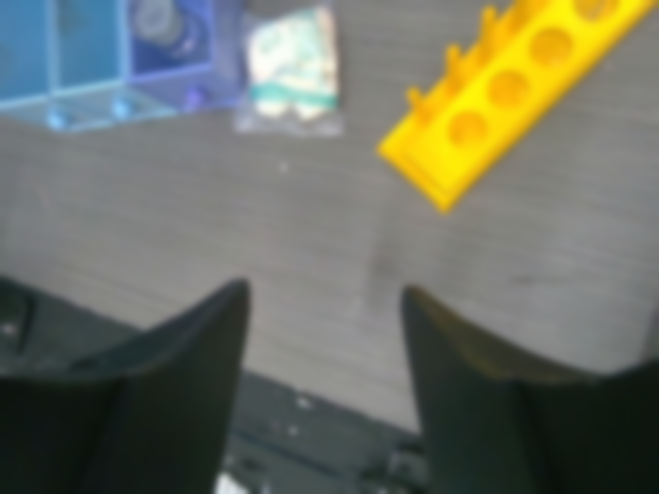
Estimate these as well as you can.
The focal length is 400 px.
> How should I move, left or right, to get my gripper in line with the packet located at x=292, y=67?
Left
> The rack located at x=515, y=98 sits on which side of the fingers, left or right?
Right
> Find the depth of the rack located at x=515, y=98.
Approximately 235 millimeters
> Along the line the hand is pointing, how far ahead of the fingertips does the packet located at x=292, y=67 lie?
Approximately 249 millimeters
